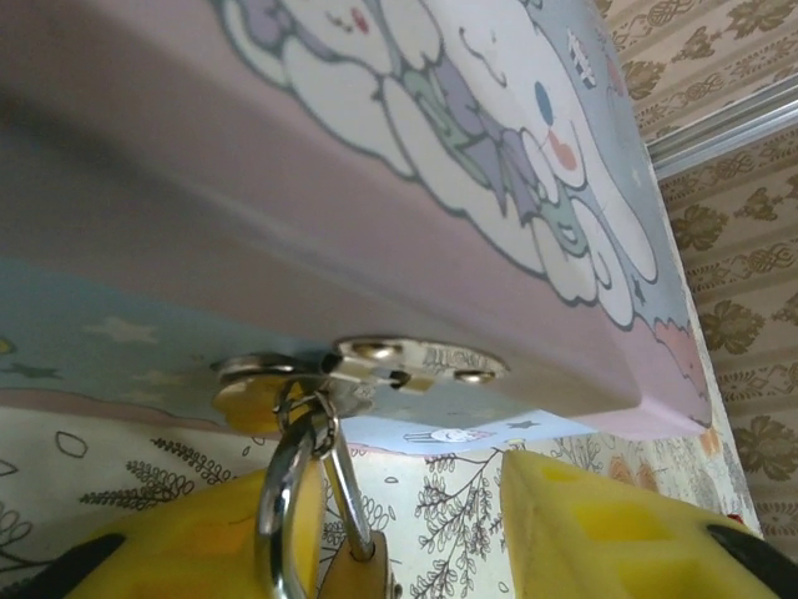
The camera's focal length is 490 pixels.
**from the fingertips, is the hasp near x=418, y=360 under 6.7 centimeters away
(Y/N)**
Y

